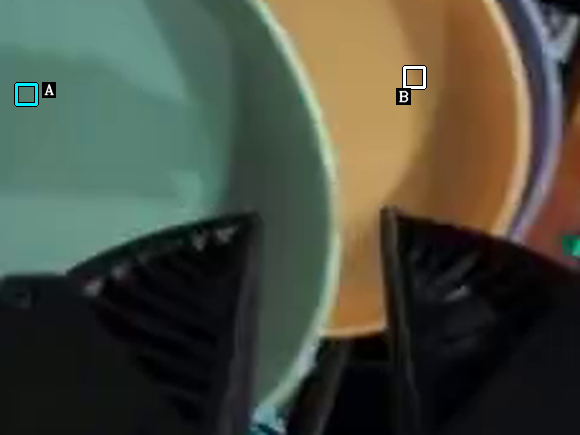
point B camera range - 331 mm
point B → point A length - 137 mm
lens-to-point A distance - 269 mm
